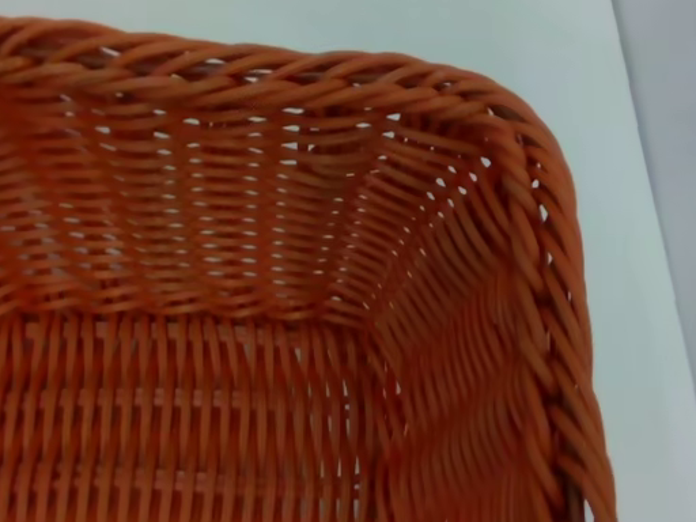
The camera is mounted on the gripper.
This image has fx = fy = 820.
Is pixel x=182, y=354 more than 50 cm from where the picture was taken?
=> no
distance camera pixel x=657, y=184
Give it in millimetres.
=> around 389 mm
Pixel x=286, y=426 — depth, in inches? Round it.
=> around 12 in
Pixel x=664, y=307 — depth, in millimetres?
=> around 358 mm
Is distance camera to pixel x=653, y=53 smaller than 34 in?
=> yes
